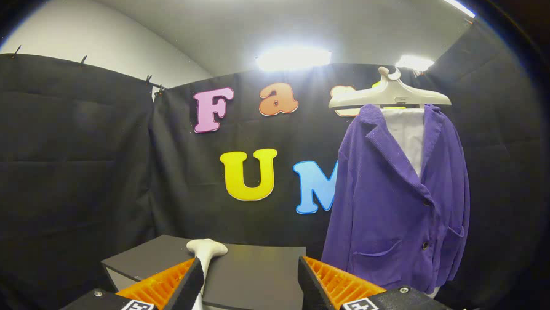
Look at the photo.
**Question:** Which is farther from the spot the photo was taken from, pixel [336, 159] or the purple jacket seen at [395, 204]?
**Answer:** Pixel [336, 159].

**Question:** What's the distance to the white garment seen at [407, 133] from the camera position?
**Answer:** 43.9 cm.

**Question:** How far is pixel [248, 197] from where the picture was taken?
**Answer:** 104.8 cm.

